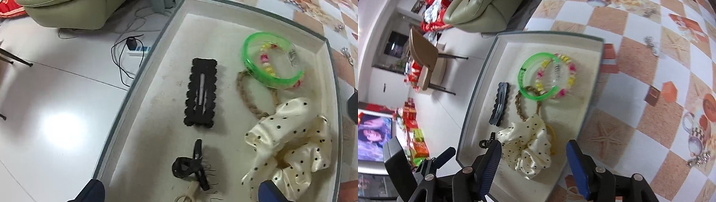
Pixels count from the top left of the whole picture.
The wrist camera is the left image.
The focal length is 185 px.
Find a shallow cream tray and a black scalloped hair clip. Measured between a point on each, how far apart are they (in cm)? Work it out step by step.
Shallow cream tray: at (149, 90), depth ≈ 19.4 cm
Black scalloped hair clip: at (201, 93), depth ≈ 17.9 cm
Offset in the image plane ≈ 5.5 cm
Depth offset = 19.4 - 17.9 = 1.5 cm
Straight-line distance = √(offset in the image plane² + depth offset²) = √(5.5² + 1.5²) = 5.7 cm
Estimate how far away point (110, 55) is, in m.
0.931
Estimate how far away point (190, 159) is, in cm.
14.9
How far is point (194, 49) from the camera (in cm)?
21.0
